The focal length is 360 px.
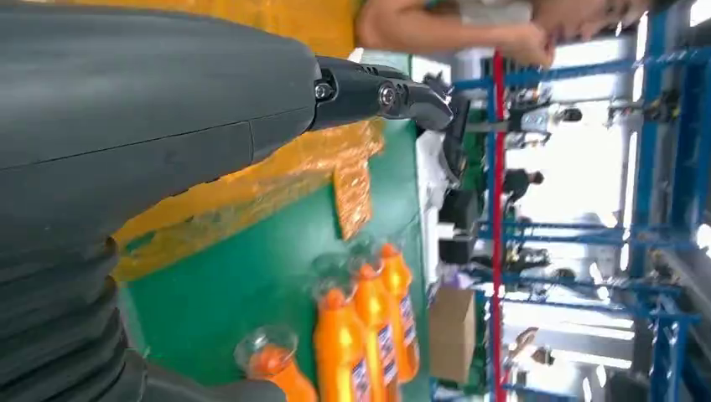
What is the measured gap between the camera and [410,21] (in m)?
0.58

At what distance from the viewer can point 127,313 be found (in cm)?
27.0
